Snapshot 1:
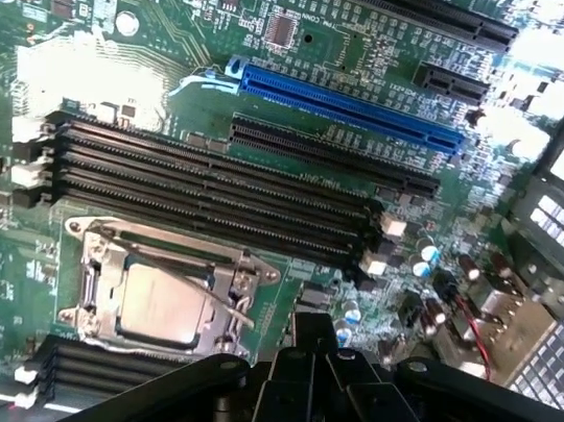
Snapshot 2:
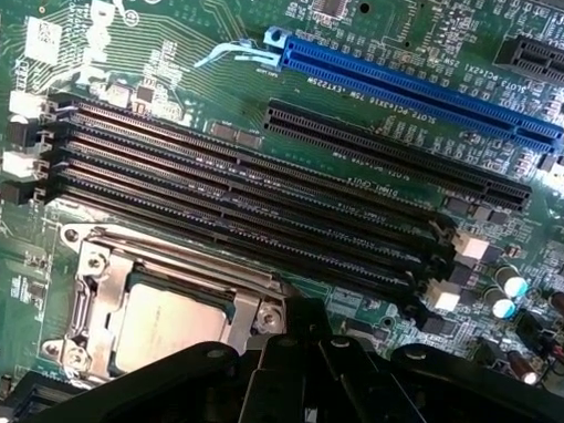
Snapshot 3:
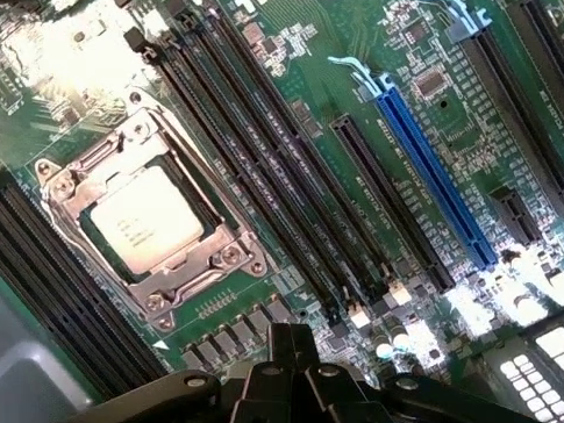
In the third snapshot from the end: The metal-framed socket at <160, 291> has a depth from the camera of 7.8 inches.
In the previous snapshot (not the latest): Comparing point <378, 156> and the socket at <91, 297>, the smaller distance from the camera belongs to point <378, 156>.
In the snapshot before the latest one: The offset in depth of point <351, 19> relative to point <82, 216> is -1.1 inches.
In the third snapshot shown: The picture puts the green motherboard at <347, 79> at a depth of 7.7 inches.
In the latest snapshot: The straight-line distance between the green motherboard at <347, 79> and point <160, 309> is 5.4 inches.
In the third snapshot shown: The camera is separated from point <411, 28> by 7.4 inches.
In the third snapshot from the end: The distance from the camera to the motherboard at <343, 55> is 6.2 inches.
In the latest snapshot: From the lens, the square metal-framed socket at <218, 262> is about 8.4 inches away.
